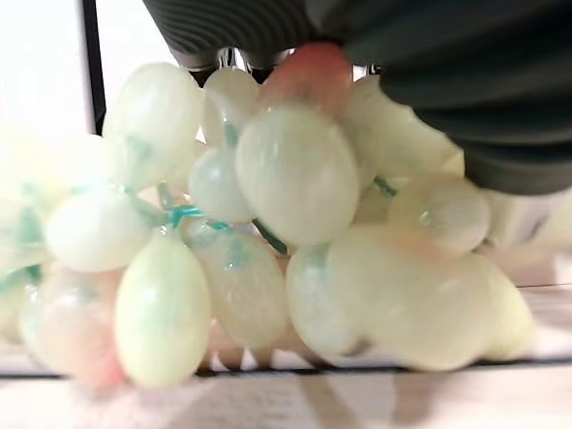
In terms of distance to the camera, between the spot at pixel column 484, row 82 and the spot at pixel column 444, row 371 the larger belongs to the spot at pixel column 444, row 371.
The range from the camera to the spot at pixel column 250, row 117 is 8.1 cm.
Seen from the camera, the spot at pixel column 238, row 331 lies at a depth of 8.2 cm.
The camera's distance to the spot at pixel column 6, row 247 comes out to 7.6 cm.
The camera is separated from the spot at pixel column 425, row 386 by 6.9 cm.
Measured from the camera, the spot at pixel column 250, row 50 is 8.1 cm away.
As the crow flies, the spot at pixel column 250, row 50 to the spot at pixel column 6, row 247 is 8.0 cm.
